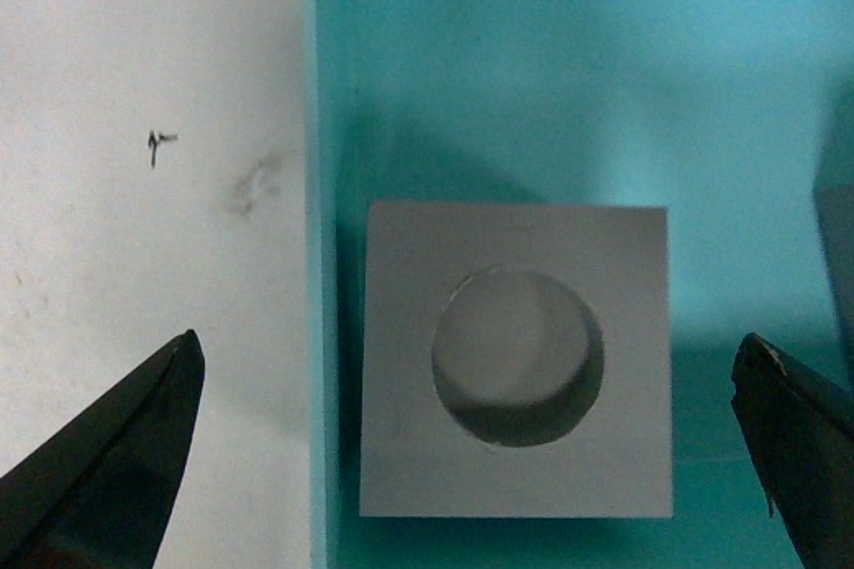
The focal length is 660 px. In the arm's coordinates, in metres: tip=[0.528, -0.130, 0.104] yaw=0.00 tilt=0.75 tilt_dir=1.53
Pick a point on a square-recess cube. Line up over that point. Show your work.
Square-recess cube: at (517, 374)
Going straight down, the gripper lands at: (407, 346)
Error right in the image ≈ 0.033 m
Error up in the image ≈ -0.007 m
Image right, in the arm's axes = (cos(yaw), sin(yaw)) = (cos(0.00), sin(0.00)) = (1.000, 0.000)
Image up, in the arm's axes = (-sin(yaw), cos(yaw)) = (0.000, 1.000)
Move = error right * image right + error up * image up = 0.033 * (1.000, 0.000) + (-0.007) * (0.000, 1.000) = (0.033, -0.007) m
New position = tip + move = (0.528, -0.130) + (0.033, -0.007) = (0.561, -0.137) m
Distance to move = sqrt(0.033^2 + (-0.007)^2) = 0.034 m
Lined up before the move (within 0.02 m)? 0.034 >= 0.02, so no
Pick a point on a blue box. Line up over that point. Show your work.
Blue box: at (576, 4)
Going straight down, the gripper lands at: (407, 346)
Error right in the image ≈ 0.076 m
Error up in the image ≈ 0.146 m
Image right, in the arm's axes = (cos(yaw), sin(yaw)) = (cos(0.00), sin(0.00)) = (1.000, 0.000)
Image up, in the arm's axes = (-sin(yaw), cos(yaw)) = (0.000, 1.000)
Move = error right * image right + error up * image up = 0.076 * (1.000, 0.000) + 0.146 * (0.000, 1.000) = (0.076, 0.146) m
New position = tip + move = (0.528, -0.130) + (0.076, 0.146) = (0.604, 0.016) m
Distance to move = sqrt(0.076^2 + 0.146^2) = 0.165 m
Lined up before the move (within 0.02 m)? 0.165 >= 0.02, so no
